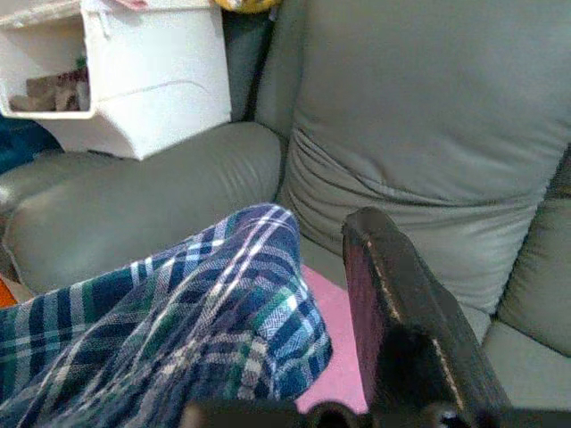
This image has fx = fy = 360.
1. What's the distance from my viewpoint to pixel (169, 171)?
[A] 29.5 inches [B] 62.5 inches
A
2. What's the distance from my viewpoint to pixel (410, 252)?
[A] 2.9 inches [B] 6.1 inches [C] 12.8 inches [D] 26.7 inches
A
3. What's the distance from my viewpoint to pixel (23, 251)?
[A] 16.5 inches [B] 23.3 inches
B
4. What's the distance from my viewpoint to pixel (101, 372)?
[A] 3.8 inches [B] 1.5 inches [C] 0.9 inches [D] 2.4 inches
A
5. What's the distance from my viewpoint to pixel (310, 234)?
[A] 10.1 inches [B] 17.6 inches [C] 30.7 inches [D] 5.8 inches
C
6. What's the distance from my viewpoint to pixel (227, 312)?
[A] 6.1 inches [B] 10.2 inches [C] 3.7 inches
C
